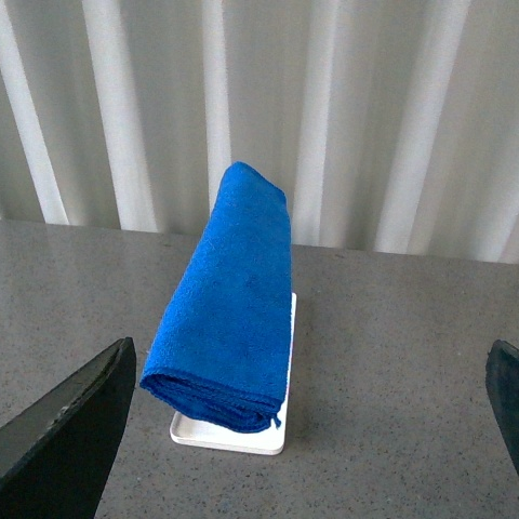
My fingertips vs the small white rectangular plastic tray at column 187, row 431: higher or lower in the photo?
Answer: higher
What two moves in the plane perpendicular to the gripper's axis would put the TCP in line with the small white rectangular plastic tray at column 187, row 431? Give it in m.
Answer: 0.085 metres left, then 0.273 metres down
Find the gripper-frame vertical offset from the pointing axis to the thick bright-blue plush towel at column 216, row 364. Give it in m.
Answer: 0.134 metres down
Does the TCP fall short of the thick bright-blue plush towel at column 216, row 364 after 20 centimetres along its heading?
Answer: no
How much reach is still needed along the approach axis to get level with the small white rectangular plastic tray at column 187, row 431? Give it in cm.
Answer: approximately 19.9 centimetres
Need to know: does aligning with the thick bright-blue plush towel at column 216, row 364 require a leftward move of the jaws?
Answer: yes
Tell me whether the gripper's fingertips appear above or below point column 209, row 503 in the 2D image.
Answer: above
